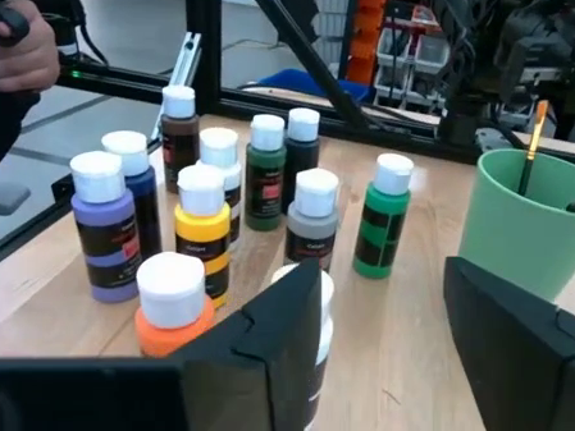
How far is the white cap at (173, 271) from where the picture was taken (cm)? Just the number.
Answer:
17.3
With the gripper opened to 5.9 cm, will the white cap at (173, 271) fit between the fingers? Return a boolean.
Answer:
True
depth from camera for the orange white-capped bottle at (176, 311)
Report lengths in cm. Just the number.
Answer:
17.0
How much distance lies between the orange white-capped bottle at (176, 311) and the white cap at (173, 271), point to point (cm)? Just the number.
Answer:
1.6
